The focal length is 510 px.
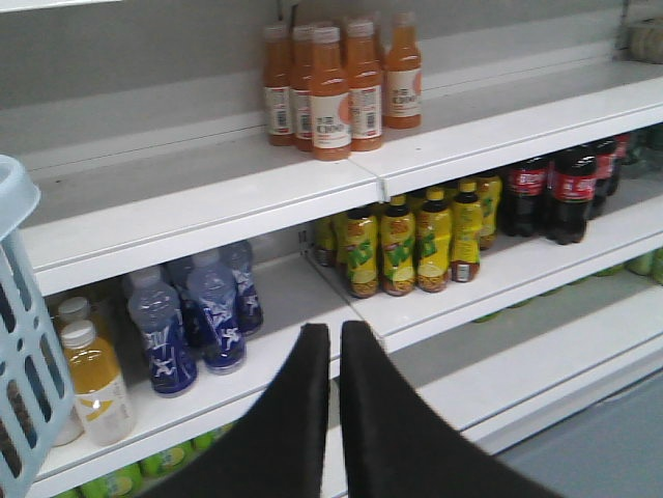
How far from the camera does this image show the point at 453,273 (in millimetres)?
1012

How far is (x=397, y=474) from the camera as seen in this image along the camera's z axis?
0.205 feet

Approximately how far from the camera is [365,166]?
0.80 meters

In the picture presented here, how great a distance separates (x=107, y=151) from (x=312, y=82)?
38.2cm

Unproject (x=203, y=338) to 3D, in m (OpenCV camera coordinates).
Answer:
(-0.202, 0.170, 0.833)

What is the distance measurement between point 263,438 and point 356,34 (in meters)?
0.80

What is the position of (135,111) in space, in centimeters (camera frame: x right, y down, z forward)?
(-33.2, -20.9, 88.8)

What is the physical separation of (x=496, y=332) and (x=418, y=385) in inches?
10.55

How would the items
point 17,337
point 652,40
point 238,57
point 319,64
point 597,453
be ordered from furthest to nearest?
point 652,40, point 597,453, point 238,57, point 319,64, point 17,337

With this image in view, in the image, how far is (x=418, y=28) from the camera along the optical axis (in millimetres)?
1048

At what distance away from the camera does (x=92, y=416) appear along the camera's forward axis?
0.71 meters

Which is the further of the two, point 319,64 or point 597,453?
point 597,453

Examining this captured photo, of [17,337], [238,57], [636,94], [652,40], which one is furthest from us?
[652,40]

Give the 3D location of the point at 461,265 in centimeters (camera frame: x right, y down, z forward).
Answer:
(25.7, 6.1, 99.9)

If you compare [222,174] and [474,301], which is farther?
[474,301]

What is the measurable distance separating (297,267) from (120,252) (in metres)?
0.53

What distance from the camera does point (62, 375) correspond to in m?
0.32

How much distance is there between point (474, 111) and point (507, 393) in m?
0.60

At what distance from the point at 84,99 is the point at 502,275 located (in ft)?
2.72

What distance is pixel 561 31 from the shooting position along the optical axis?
1.22 m

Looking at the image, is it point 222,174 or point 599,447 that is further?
point 599,447

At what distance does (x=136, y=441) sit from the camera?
745 millimetres

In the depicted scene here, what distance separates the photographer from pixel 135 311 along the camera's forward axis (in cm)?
75.1
